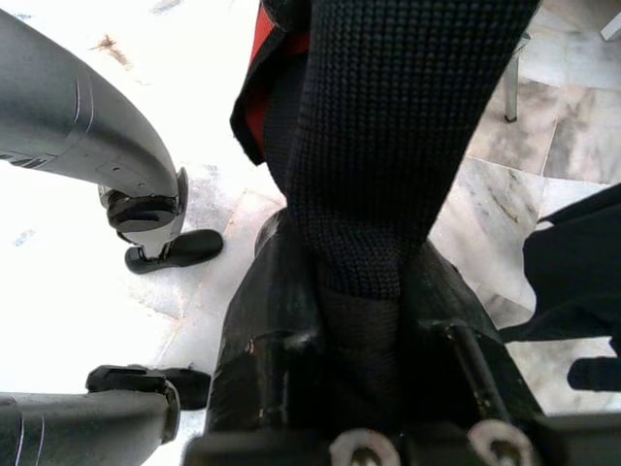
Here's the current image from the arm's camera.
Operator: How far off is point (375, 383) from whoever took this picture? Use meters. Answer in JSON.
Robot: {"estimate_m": 0.062}
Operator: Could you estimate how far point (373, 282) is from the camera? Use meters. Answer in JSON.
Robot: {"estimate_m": 0.061}
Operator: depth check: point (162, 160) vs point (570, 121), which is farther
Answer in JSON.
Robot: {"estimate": "point (570, 121)"}
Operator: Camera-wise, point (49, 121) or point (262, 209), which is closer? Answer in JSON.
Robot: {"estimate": "point (49, 121)"}
